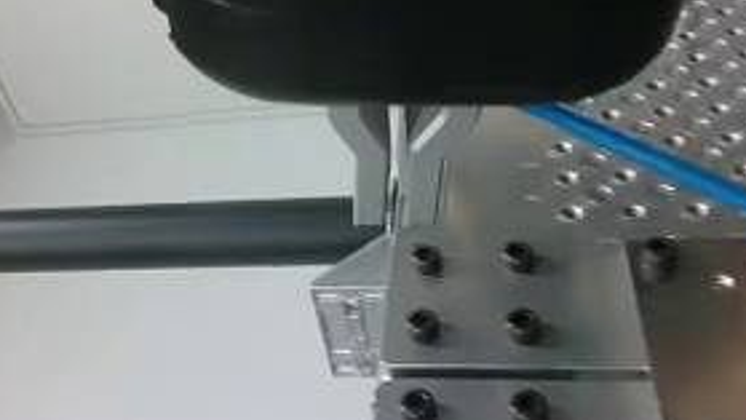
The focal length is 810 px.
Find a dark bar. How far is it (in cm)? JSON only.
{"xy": [233, 234], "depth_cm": 35.8}
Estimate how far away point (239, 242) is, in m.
0.357
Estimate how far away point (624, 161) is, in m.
0.303
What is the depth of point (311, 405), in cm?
108.8
